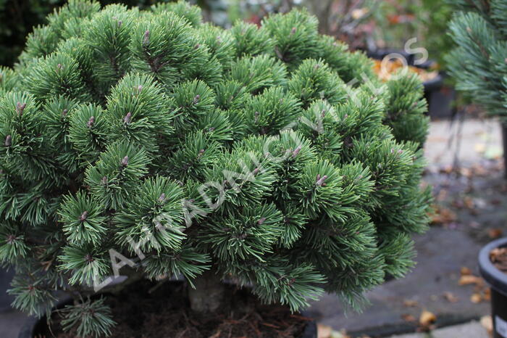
the pine trunk at (206, 293) width (real): 47 millimeters.
depth to the pine trunk at (206, 293): 947 millimeters.
